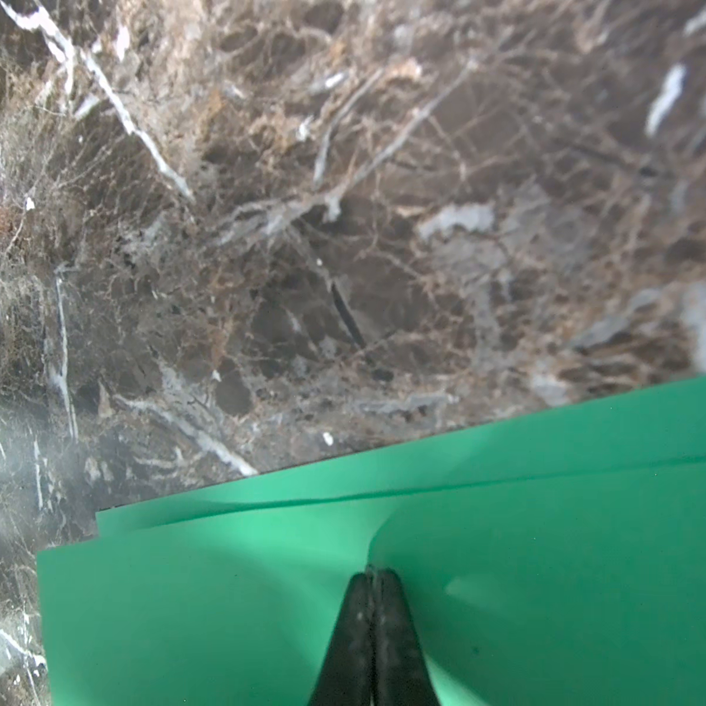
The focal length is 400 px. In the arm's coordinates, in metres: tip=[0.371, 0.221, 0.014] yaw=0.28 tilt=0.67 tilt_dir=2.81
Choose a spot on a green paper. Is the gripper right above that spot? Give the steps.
Green paper: pixel (676, 415)
Spot straight below the gripper: (380, 578)
Error right in the image ≈ 0.055 m
Error up in the image ≈ 0.046 m
Image right, in the arm's axes = (cos(yaw), sin(yaw)) = (cos(0.28), sin(0.28)) = (0.961, 0.276)
Image up, in the arm's axes = (-sin(yaw), cos(yaw)) = (-0.276, 0.961)
Move = error right × image right + error up × image up = 0.055 × (0.961, 0.276) + 0.046 × (-0.276, 0.961) = (0.040, 0.059) m
New position = tip + move = (0.371, 0.221) + (0.040, 0.059) = (0.411, 0.280) m
Length of the move = √(0.040² + 0.059²) = 0.071 m
Lined up (within 0.02 m)? 0.071 ≥ 0.02, so no
